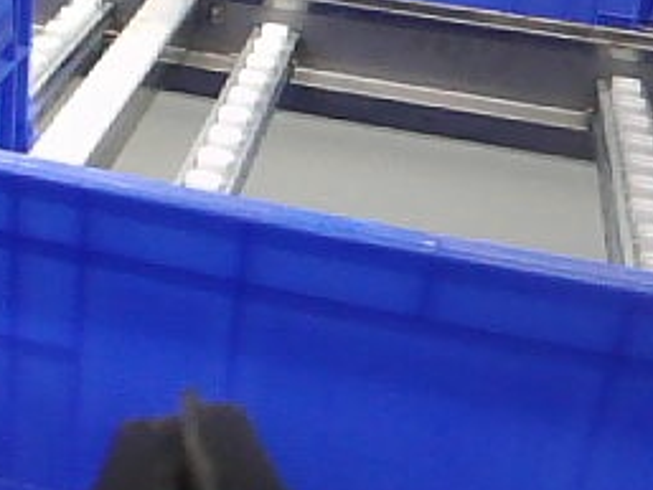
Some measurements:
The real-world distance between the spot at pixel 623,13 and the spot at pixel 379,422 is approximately 1079 millimetres.
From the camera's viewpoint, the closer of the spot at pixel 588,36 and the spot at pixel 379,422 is the spot at pixel 379,422.
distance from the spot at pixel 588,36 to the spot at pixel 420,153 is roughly 182 millimetres
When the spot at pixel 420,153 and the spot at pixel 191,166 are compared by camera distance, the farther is the spot at pixel 420,153.
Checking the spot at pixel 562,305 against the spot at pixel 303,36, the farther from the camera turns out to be the spot at pixel 303,36.
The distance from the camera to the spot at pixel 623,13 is 1479 millimetres.
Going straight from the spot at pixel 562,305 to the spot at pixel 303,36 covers 704 millimetres.
